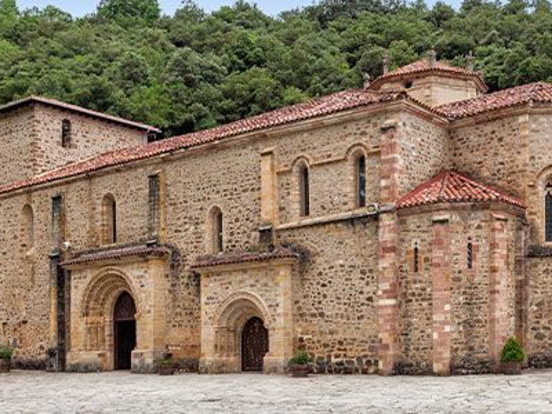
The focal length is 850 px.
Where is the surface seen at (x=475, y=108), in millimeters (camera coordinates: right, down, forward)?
(5151, -2558, 21612)

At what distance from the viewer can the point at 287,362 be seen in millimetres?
21262

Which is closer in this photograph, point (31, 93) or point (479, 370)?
point (479, 370)

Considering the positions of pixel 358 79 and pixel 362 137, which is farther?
pixel 358 79

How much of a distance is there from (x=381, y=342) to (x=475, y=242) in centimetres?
317

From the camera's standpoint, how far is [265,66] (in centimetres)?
6272

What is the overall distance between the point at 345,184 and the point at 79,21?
56.8m

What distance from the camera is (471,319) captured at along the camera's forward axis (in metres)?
18.7

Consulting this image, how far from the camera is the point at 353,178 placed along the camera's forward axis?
68.9 ft

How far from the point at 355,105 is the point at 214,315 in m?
6.90

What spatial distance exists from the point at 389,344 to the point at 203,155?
8.51 m

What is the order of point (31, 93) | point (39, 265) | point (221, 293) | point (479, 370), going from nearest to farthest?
point (479, 370) < point (221, 293) < point (39, 265) < point (31, 93)

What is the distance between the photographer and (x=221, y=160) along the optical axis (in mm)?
24191

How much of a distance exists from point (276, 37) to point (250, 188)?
45.6 metres

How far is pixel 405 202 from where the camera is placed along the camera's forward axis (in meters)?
19.5

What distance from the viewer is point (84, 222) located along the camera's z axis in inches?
1122

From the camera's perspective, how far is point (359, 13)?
242 ft

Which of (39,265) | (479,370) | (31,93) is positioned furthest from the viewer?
(31,93)

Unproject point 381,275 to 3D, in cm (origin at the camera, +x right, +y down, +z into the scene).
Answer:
(245, 159, 1963)

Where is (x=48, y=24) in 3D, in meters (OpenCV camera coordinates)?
(-17.45, -14.14, 67.75)

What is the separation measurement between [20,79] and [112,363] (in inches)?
1277

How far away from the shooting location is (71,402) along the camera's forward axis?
16420 millimetres

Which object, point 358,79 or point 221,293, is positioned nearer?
point 221,293
